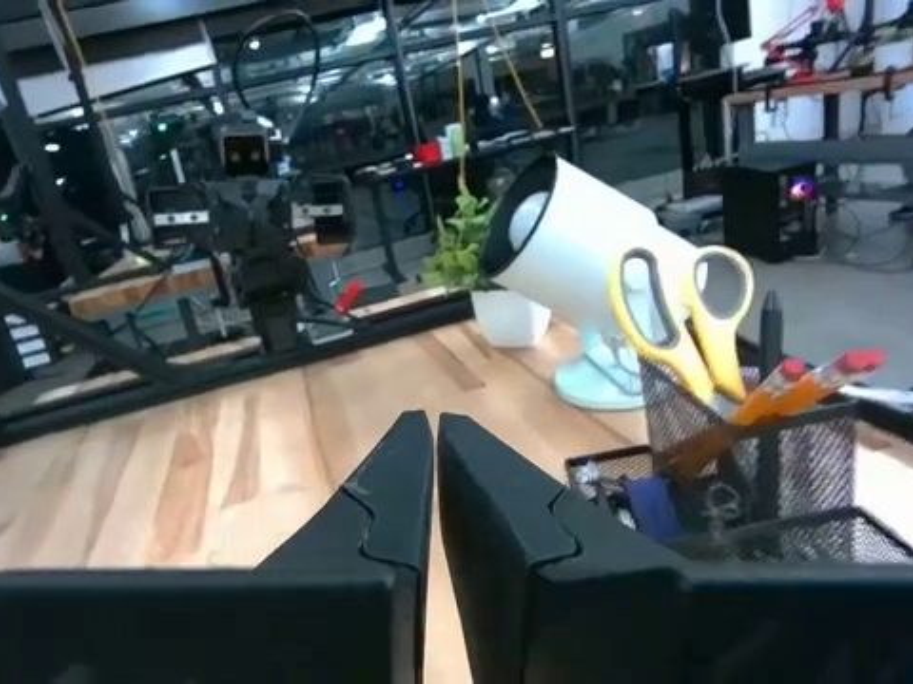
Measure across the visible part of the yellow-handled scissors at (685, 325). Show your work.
Real size ≈ 6.1 cm
Edges: (621, 325), (738, 325)
Apparent size = 738 − 621 = 117 px
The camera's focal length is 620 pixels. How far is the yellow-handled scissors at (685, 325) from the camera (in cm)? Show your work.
Depth = focal length × real size / apparent size = 620 × 6.1 / 117 = 32.3 cm
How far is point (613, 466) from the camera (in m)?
0.368
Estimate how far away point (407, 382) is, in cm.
63.5
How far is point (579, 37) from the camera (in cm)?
442.3
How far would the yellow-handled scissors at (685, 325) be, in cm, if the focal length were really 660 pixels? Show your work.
Depth = focal length × real size / apparent size = 660 × 6.1 / 117 = 34.4 cm
